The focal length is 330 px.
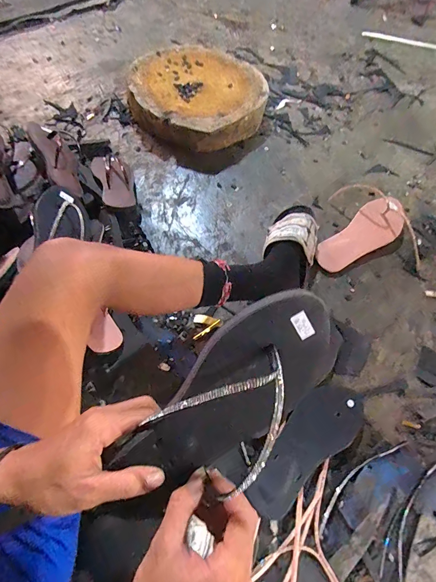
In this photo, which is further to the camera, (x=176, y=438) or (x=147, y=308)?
(x=147, y=308)

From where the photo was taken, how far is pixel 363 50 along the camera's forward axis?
3.454 feet

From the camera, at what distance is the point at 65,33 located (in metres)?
1.024

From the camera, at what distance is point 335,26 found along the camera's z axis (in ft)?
3.661

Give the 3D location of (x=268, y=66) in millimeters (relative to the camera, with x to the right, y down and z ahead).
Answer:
(162, -723, 1066)

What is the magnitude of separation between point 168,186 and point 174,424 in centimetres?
63.1

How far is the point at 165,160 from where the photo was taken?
82.5 centimetres

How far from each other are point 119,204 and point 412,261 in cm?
63.4

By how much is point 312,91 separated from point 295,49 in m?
0.193

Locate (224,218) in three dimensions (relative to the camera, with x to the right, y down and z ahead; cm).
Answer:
(1.6, -16.7, 76.5)

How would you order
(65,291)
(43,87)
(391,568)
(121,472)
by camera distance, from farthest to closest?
(43,87), (391,568), (65,291), (121,472)

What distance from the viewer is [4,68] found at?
2.979 ft

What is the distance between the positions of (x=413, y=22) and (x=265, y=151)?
800 mm

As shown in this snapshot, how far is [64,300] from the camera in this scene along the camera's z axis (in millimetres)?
428

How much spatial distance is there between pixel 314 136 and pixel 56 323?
0.807 metres

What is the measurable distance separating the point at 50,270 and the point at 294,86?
3.083 feet

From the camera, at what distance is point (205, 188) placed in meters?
0.797

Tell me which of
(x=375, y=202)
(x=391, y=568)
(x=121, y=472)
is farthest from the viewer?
(x=375, y=202)

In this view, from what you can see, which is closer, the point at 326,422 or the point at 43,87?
the point at 326,422

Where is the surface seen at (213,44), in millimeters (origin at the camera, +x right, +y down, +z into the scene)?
(-15, -820, 1100)

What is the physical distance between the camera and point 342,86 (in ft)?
3.269

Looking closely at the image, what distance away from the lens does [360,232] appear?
28.44 inches

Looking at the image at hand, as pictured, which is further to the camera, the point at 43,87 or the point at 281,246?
the point at 43,87
